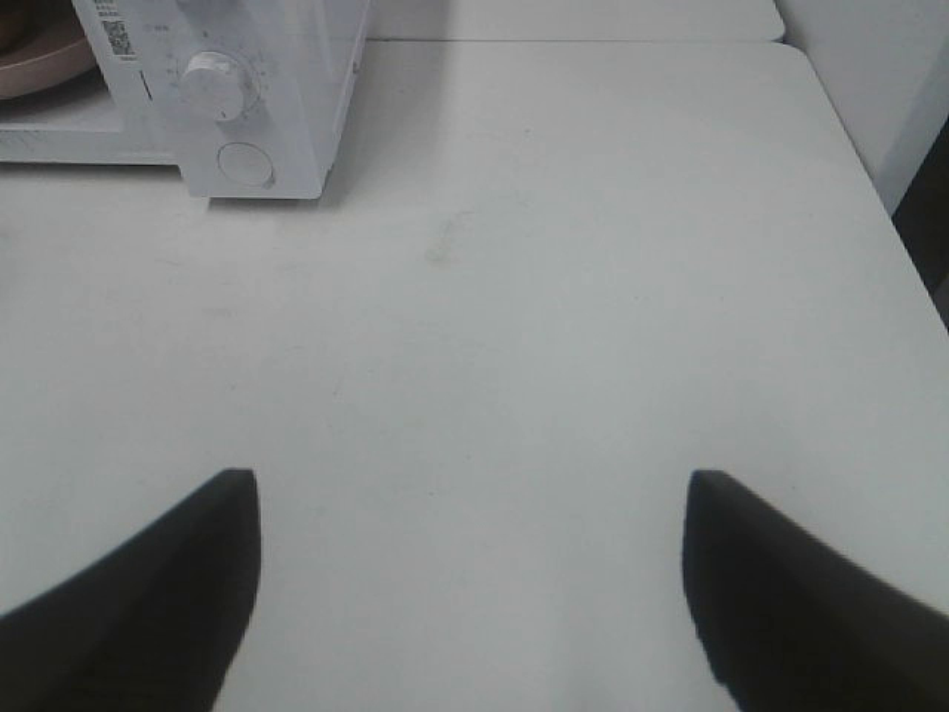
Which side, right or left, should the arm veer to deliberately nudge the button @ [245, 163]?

left

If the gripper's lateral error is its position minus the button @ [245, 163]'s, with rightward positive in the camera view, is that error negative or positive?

positive

